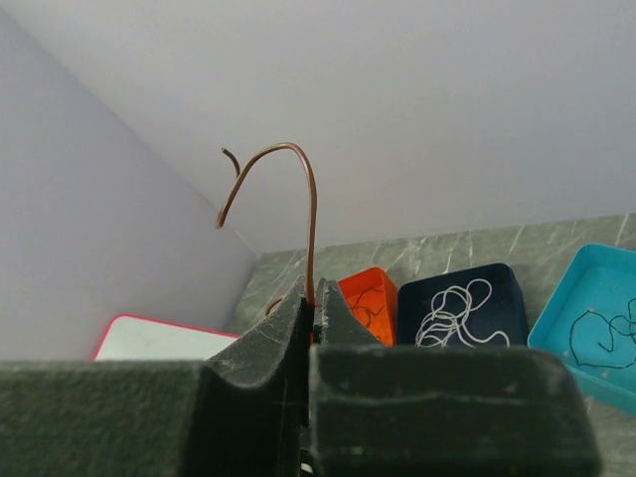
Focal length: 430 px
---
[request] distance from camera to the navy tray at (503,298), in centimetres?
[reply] 65.1 centimeters
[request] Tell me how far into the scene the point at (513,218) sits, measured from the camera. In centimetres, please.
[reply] 72.3 centimeters
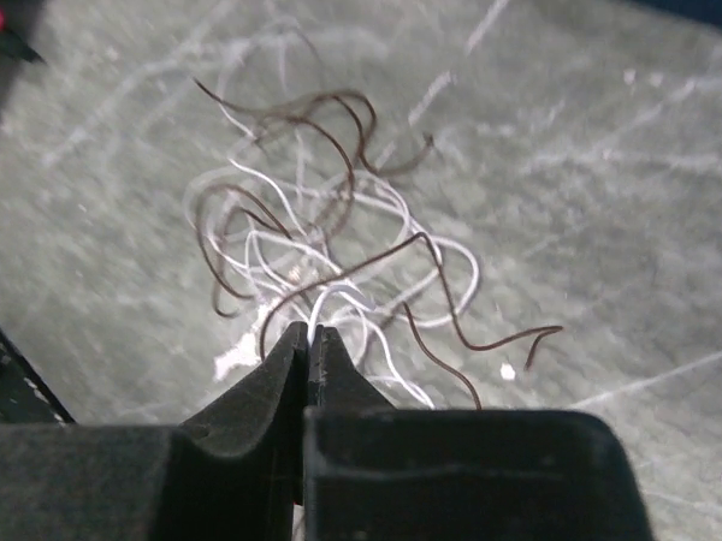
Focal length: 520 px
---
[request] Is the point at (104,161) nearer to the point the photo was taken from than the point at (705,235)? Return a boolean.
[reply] false
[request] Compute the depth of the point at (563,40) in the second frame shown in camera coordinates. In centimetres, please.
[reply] 24.5 centimeters
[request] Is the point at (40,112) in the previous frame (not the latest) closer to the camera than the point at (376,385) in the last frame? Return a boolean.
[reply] false
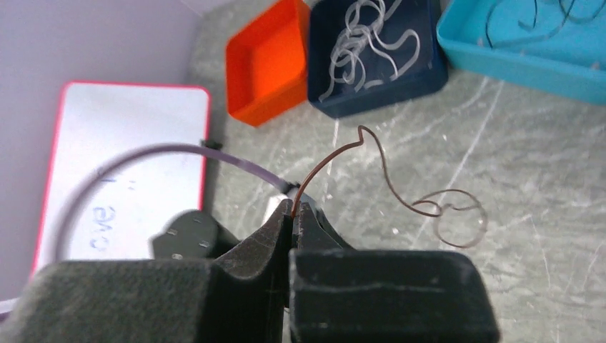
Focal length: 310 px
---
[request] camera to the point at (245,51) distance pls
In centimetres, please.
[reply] 64.6 centimeters
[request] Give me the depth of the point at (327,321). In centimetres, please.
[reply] 3.0 centimeters
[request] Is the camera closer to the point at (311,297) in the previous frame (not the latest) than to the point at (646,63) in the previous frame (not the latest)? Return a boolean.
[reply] false
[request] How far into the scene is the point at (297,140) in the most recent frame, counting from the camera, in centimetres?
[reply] 52.5 centimeters
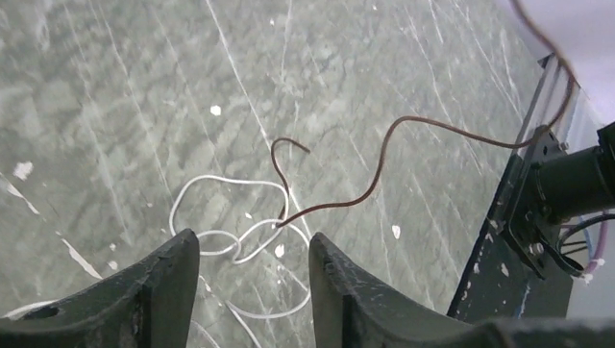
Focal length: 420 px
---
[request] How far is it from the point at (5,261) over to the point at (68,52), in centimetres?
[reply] 11.2 centimeters
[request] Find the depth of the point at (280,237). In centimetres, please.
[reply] 25.2 centimeters
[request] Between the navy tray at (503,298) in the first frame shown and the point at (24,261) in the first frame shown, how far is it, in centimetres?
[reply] 76.5 centimeters
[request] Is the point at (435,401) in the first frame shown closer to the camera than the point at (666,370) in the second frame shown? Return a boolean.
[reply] true
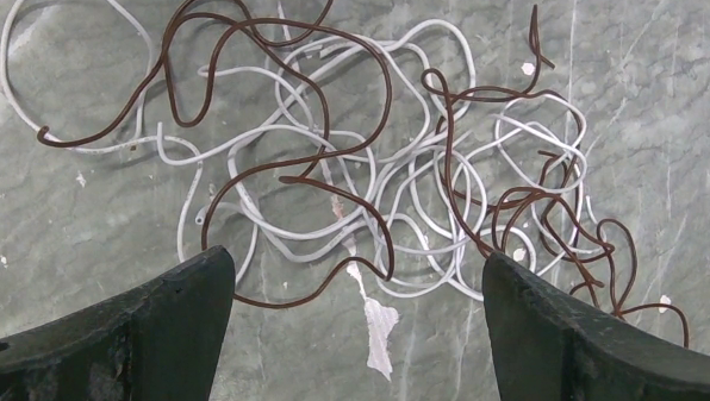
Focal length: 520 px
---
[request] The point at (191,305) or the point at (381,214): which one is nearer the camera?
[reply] the point at (191,305)
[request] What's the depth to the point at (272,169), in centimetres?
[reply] 21.8 centimeters
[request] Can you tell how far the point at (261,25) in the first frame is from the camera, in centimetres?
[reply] 60.1 centimeters
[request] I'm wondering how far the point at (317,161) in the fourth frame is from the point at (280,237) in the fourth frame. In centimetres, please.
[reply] 6.7 centimeters
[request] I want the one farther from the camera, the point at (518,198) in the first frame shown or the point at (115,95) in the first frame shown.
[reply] the point at (115,95) in the first frame shown
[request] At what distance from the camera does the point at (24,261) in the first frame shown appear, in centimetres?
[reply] 71.2 centimeters
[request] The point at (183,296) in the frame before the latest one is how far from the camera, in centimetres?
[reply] 11.9 centimeters
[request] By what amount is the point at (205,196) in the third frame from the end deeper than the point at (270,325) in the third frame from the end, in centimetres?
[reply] 58.3 centimeters
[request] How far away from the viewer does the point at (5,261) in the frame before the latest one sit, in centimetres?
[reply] 16.3 centimeters
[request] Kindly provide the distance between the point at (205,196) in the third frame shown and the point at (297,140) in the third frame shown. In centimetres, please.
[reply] 25.2 centimeters
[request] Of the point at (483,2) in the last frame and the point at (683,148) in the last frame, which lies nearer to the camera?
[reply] the point at (483,2) in the last frame
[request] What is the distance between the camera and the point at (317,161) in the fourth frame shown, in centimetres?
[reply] 29.2 centimeters
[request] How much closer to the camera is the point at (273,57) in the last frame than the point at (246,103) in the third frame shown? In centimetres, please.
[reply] 38.8 centimeters
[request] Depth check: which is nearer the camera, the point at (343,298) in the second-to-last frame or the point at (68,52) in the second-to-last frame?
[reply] the point at (343,298) in the second-to-last frame
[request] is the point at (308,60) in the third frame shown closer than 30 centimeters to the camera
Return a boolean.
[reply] false
